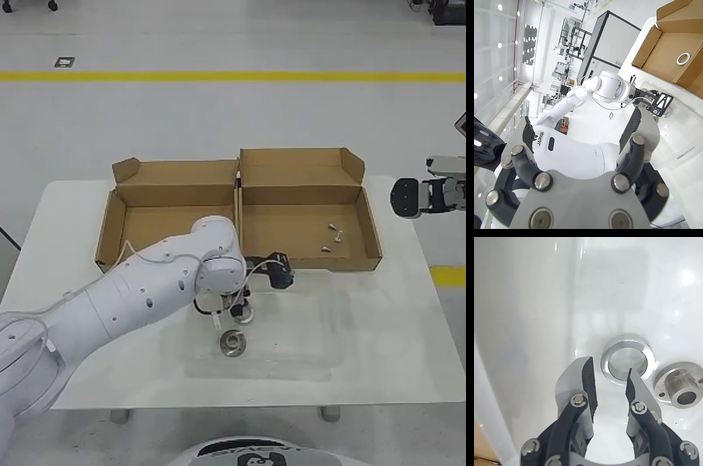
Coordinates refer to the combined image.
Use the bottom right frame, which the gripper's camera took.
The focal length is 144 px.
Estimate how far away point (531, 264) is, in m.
0.104
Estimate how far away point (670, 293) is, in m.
0.112
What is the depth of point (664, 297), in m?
0.113
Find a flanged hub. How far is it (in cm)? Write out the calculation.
Location: (681, 388)
Opposite edges: (670, 405), (689, 362)
Size in pixels = √((689 - 670)² + (405 - 362)²) = 47 px
Physical size ≈ 4.8 cm
Distance = focal length · physical size / size in pixels = 144 · 4.8 / 47 = 14.7 cm
